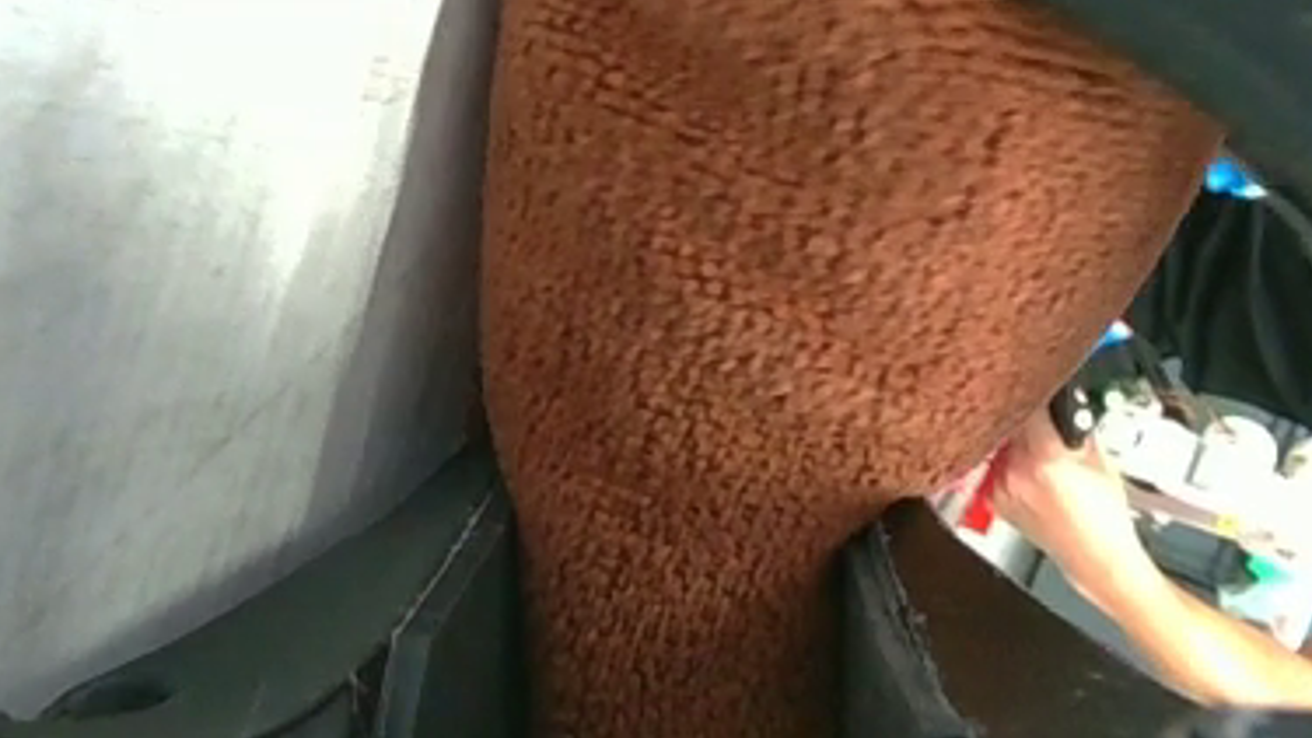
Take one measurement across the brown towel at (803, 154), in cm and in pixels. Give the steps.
Physical span: about 5.4 cm
Endpoints: (504, 17), (1121, 299)
Span in the image = sqrt((1121 - 504)^2 + (299 - 17)^2) = 678 px
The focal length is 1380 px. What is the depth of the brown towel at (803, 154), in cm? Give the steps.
Depth = focal length * physical span / span in the image = 1380 * 5.4 / 678 = 11.0 cm
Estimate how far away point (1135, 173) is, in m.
0.103
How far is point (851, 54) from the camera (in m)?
0.096
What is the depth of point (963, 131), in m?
0.098
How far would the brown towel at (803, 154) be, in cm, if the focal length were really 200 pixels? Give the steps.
Depth = focal length * physical span / span in the image = 200 * 5.4 / 678 = 1.6 cm
